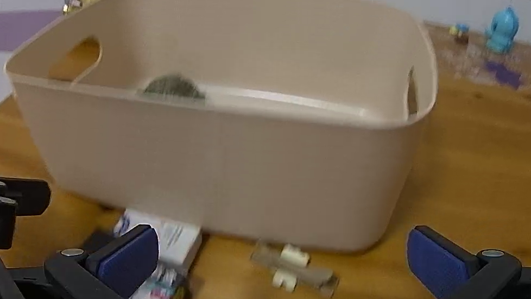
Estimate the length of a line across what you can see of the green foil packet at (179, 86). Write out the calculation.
True size ≈ 5.1 cm
Edge pixels: (149, 82), (199, 89)
Size in the image = √((199 - 149)² + (89 - 82)²) = 50 px
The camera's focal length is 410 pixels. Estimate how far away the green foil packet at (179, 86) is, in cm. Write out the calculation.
Distance from the camera = focal length × true size / size in the image = 410 × 5.1 / 50 = 41.8 cm
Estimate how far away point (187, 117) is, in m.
0.201
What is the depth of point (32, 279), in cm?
7.7
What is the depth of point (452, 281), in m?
0.103
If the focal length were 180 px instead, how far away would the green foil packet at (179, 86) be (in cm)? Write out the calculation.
Distance from the camera = focal length × true size / size in the image = 180 × 5.1 / 50 = 18.4 cm
